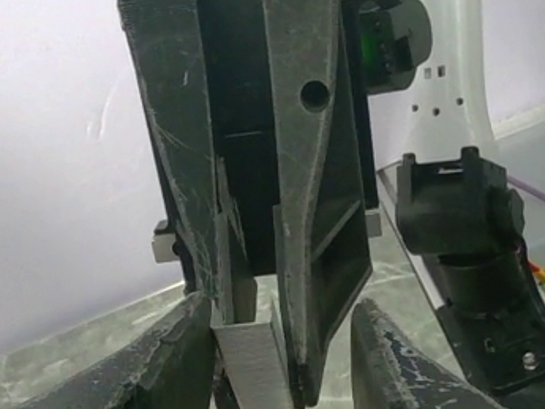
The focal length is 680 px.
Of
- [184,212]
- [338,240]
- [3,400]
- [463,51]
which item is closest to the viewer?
[184,212]

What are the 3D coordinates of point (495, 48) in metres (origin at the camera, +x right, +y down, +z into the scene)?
(0.254, -0.178, 0.768)

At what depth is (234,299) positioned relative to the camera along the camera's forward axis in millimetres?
168

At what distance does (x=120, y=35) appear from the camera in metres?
0.727

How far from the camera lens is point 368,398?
10.4 cm

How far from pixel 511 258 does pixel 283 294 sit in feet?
1.277

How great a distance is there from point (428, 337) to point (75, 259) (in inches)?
18.27

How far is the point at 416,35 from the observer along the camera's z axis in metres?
0.340

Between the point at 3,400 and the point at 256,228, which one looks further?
the point at 3,400

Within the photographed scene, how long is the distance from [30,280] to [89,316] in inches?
3.41

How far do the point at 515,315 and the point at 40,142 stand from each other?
53.4 cm

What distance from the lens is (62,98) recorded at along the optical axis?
0.751 m

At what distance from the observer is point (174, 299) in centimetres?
77.9

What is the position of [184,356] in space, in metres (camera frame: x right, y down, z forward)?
(-0.014, 0.025, 0.112)

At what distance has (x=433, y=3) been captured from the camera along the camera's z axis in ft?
1.574

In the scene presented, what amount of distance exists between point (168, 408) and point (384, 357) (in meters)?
0.034

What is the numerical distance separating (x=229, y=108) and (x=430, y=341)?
42.0 cm

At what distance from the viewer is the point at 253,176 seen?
204mm

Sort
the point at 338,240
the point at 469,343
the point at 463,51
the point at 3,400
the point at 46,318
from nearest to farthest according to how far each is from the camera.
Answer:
1. the point at 338,240
2. the point at 463,51
3. the point at 469,343
4. the point at 3,400
5. the point at 46,318

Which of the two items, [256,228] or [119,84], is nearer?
[256,228]

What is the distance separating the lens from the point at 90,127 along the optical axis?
2.521 feet

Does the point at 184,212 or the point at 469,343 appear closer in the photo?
the point at 184,212

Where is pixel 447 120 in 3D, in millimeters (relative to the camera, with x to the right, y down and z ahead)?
(127, -60, 487)
